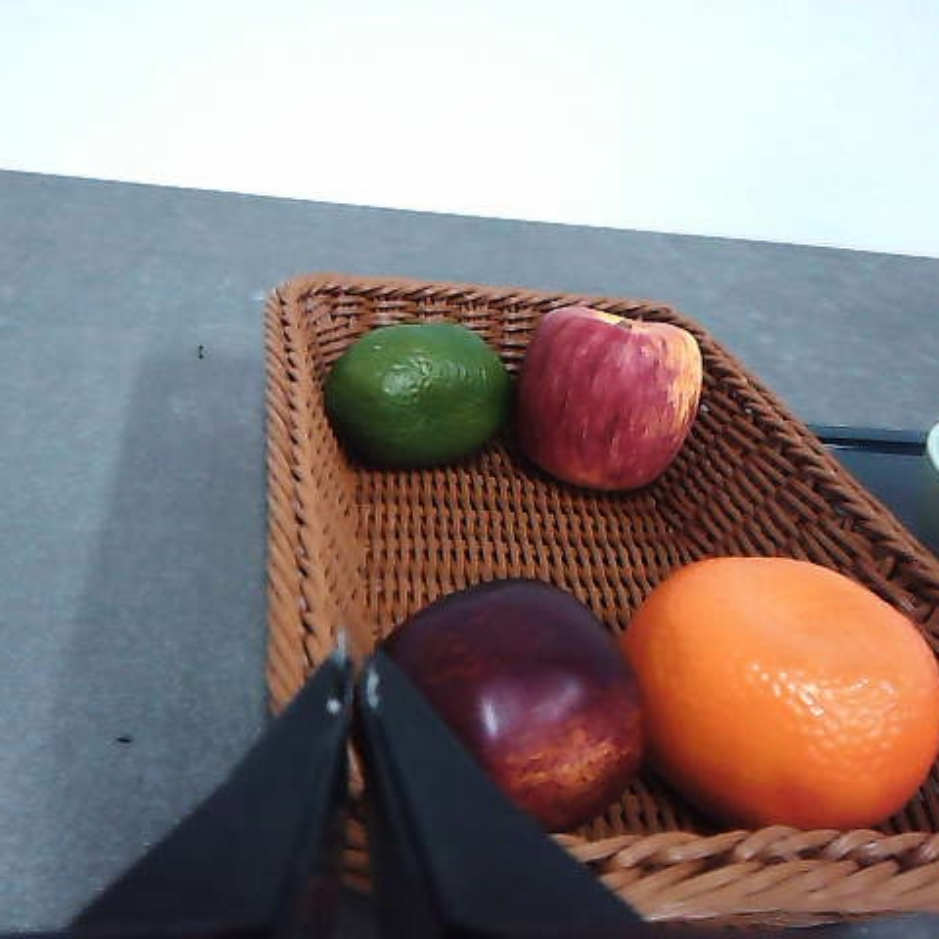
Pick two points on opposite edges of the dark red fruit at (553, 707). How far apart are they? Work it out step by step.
Physical size ≈ 5.7 cm
Opposite edges: (457, 593), (621, 788)
Size in the image = sqrt((621 - 457)^2 + (788 - 593)^2) = 255 px
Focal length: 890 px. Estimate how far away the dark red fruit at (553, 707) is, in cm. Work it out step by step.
Depth = focal length * physical size / size in the image = 890 * 5.7 / 255 = 19.9 cm
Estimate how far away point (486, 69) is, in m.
0.673
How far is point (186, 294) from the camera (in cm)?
52.9
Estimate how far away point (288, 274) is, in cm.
57.5
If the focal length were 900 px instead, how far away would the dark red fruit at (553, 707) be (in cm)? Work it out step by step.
Depth = focal length * physical size / size in the image = 900 * 5.7 / 255 = 20.1 cm
